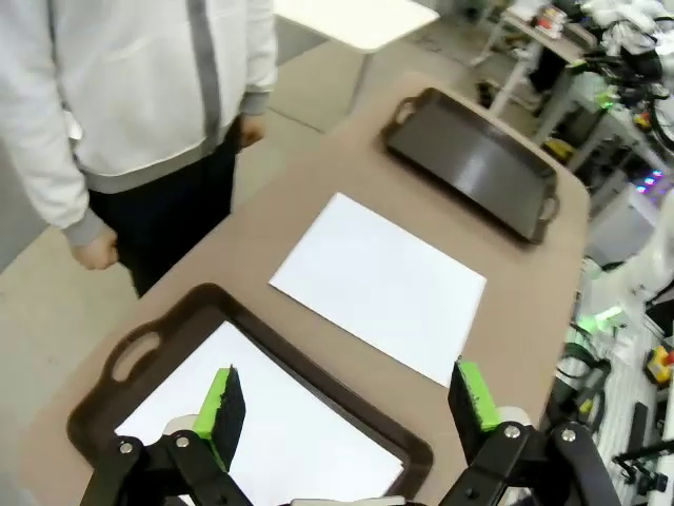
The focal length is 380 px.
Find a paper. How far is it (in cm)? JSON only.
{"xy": [356, 269], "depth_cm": 58.0}
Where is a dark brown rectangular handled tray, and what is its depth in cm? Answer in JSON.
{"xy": [206, 306], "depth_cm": 49.1}
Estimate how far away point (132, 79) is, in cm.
39.0
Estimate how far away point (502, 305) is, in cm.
61.9
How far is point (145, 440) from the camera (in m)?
0.39
